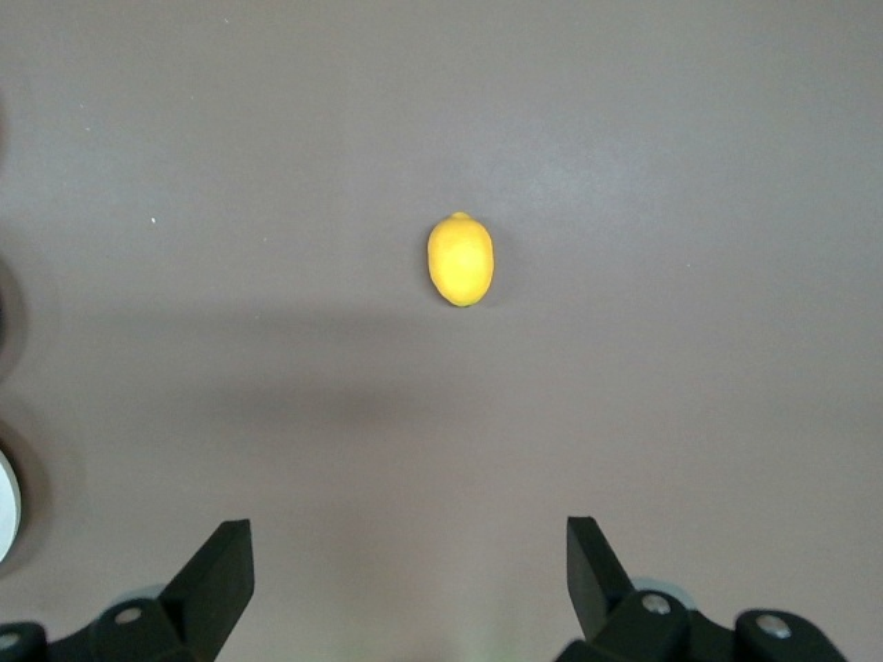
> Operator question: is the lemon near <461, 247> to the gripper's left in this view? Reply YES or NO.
NO
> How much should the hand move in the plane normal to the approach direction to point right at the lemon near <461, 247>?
2.9 centimetres right, then 10.0 centimetres up
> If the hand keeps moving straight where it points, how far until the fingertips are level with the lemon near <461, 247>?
34.7 centimetres
